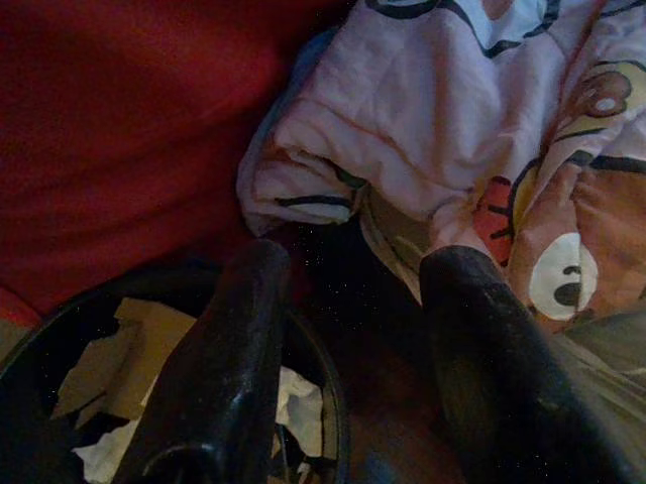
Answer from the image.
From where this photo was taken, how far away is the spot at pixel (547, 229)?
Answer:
The spot at pixel (547, 229) has a depth from the camera of 7.7 in.
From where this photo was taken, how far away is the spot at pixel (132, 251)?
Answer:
The spot at pixel (132, 251) has a depth from the camera of 11.8 in.
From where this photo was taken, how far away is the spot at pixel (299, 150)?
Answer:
The spot at pixel (299, 150) has a depth from the camera of 11.4 in.
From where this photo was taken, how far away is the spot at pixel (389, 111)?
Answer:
The spot at pixel (389, 111) has a depth from the camera of 9.7 in.
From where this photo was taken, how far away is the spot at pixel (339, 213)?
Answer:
The spot at pixel (339, 213) has a depth from the camera of 14.5 in.
